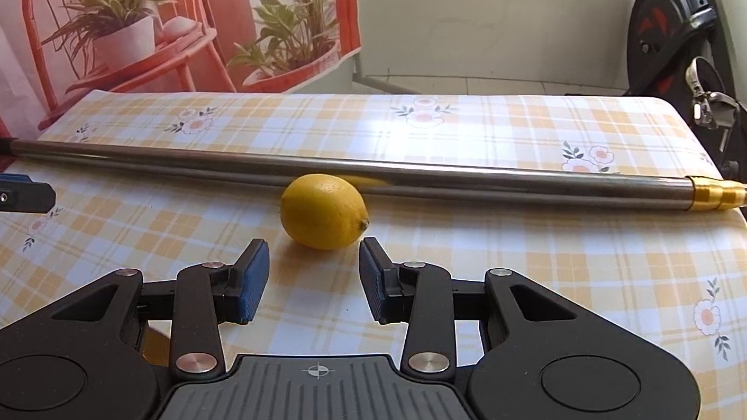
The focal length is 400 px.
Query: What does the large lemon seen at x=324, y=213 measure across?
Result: around 60 millimeters
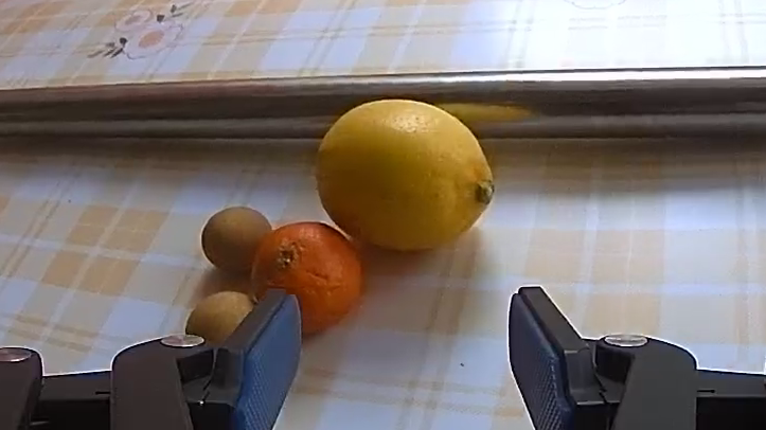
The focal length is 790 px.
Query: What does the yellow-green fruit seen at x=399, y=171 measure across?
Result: around 62 millimeters
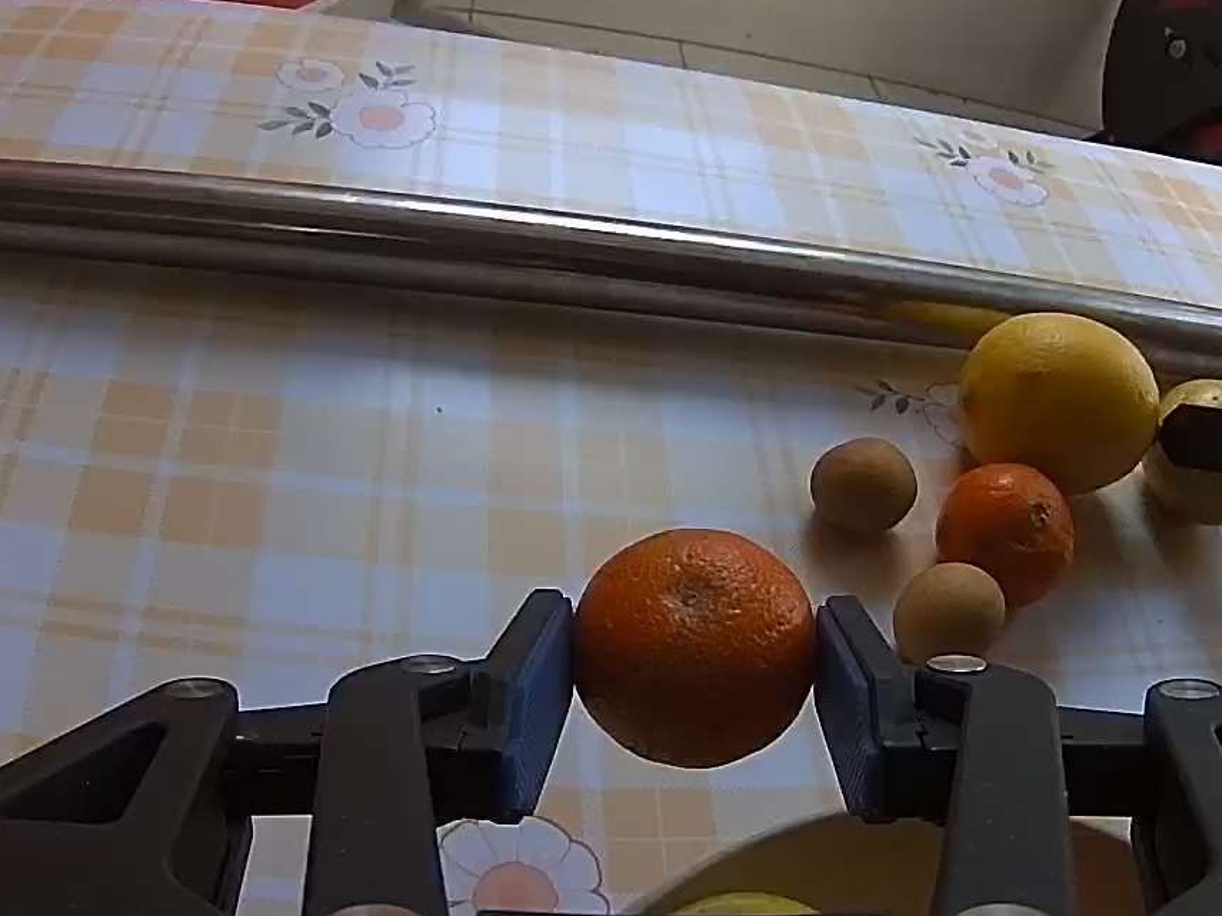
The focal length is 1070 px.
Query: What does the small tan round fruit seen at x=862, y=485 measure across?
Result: around 29 millimeters
